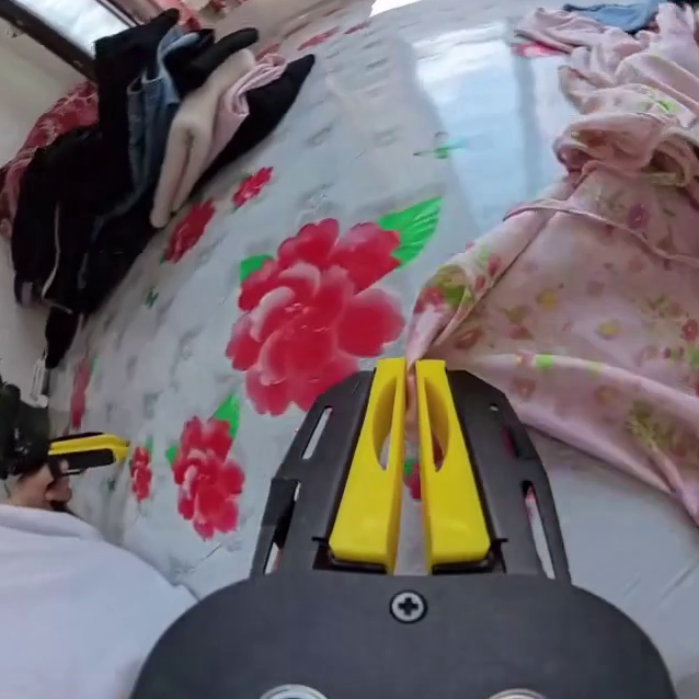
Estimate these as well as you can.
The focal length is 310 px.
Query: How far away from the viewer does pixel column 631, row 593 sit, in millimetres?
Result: Roughly 118 mm from the viewpoint.
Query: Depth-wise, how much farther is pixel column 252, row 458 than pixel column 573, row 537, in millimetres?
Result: I'd say 186 mm.
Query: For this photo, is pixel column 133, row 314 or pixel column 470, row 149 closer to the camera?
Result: Pixel column 470, row 149 is closer.
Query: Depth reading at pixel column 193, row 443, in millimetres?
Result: Around 411 mm.
